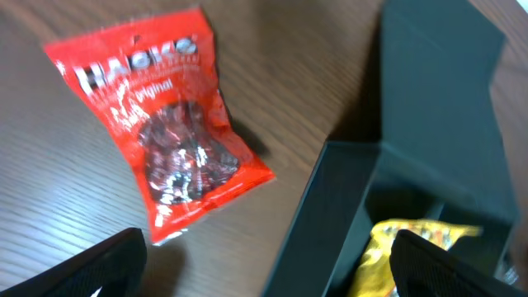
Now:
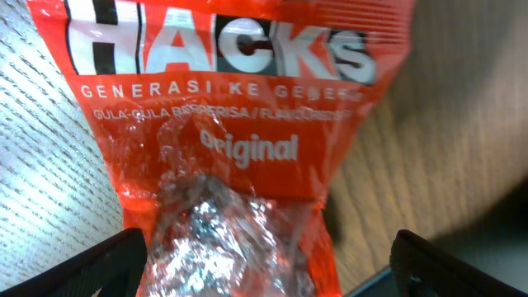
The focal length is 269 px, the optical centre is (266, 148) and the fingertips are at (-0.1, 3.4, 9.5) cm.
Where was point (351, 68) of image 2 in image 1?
[185, 49]
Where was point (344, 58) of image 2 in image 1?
[181, 47]
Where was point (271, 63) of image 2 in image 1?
[148, 62]
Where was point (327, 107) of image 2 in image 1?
[178, 65]
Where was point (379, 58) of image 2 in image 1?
[198, 42]
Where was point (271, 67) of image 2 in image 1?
[148, 63]
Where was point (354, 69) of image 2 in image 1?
[186, 49]
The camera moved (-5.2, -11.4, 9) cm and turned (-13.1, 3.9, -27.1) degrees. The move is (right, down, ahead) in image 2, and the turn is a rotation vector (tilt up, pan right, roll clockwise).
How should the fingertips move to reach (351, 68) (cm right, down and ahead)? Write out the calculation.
In image 1: (185, 49)
Lens distortion: small
With the camera's turn undone = (185, 49) rotated by (13.1, -3.9, 27.1) degrees = (231, -66)
Disparity in y = -66 - 68 = -134 px
Pixels from centre = -66 - 148 = -214 px
Depth = (focal length * move down - pixels from centre * move ahead) / disparity = (269 * (-11.4) - (-214) * 9) / (-134) = (-3066.6 - (-1926)) / (-134) = -1140.6 / (-134) = 8.5 cm
Right of the camera = (x - centre x) * depth / focal length = (351 - 266) * 8.5 / 269 = 2.7 cm
Down from the camera = (y - centre y) * depth / focal length = (68 - 148) * 8.5 / 269 = -2.5 cm
From the fingertips = (right, down, depth) - fingertips = (2.7, -2.5, 8.5) - (-0.1, 3.4, 9.5) = (2.8, -5.9, -1.0) cm
Is that point where the fingertips would close? no
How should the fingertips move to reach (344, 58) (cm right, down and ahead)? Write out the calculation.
In image 1: (181, 47)
Lens distortion: small
With the camera's turn undone = (181, 47) rotated by (13.1, -3.9, 27.1) degrees = (228, -71)
Disparity in y = -71 - 58 = -129 px
Pixels from centre = -71 - 148 = -219 px
Depth = (focal length * move down - pixels from centre * move ahead) / disparity = (269 * (-11.4) - (-219) * 9) / (-129) = (-3066.6 - (-1971)) / (-129) = -1095.6 / (-129) = 8.5 cm
Right of the camera = (x - centre x) * depth / focal length = (344 - 266) * 8.5 / 269 = 2.5 cm
Down from the camera = (y - centre y) * depth / focal length = (58 - 148) * 8.5 / 269 = -2.8 cm
From the fingertips = (right, down, depth) - fingertips = (2.5, -2.8, 8.5) - (-0.1, 3.4, 9.5) = (2.6, -6.2, -1.0) cm
Is that point where the fingertips would close? no
